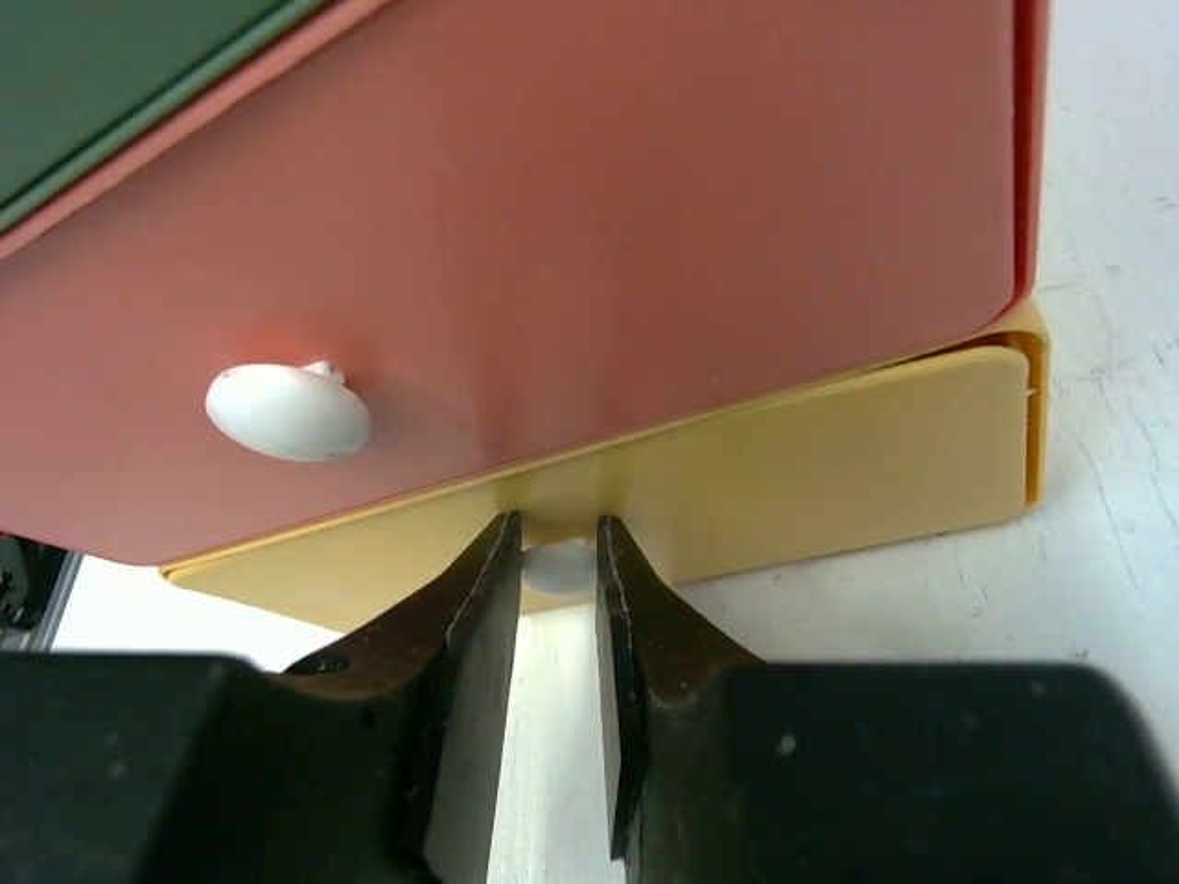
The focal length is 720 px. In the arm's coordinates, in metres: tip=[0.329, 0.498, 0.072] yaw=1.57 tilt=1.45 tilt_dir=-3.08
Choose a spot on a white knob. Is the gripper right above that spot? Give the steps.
White knob: pixel (288, 413)
Spot straight below the gripper: (559, 533)
Error right in the image ≈ -0.003 m
Error up in the image ≈ -0.011 m (measured in the arm's xy plane; from this camera angle, the point appears above the landing spot)
Image right, in the arm's axes = (cos(yaw), sin(yaw)) = (cos(1.57), sin(1.57)) = (0.001, 1.000)
Image up, in the arm's axes = (-sin(yaw), cos(yaw)) = (-1.000, 0.001)
Move = error right · image right + error up · image up = -0.003 · (0.001, 1.000) + (-0.011) · (-1.000, 0.001) = (0.011, -0.003) m
Goal = tip + move = (0.329, 0.498) + (0.011, -0.003) = (0.340, 0.495) m
Length of the move = √(0.011² + (-0.003)²) = 0.011 m
Lined up (within 0.02 m)? 0.011 < 0.02, so yes
